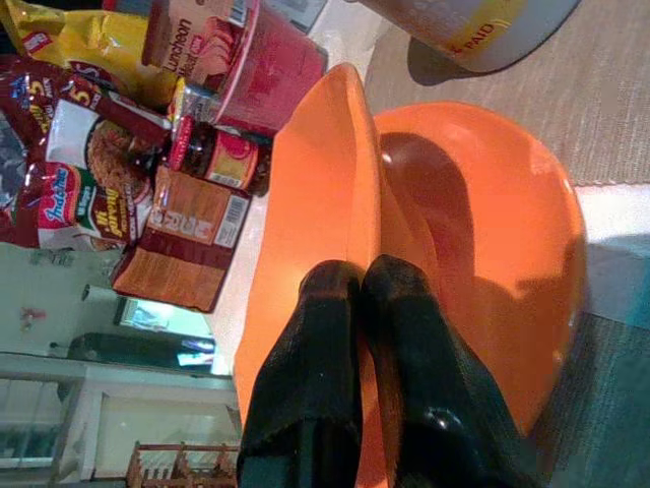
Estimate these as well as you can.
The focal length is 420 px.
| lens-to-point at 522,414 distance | 13 cm |
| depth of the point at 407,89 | 25 cm |
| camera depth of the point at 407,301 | 7 cm |
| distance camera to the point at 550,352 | 13 cm |
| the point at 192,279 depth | 49 cm |
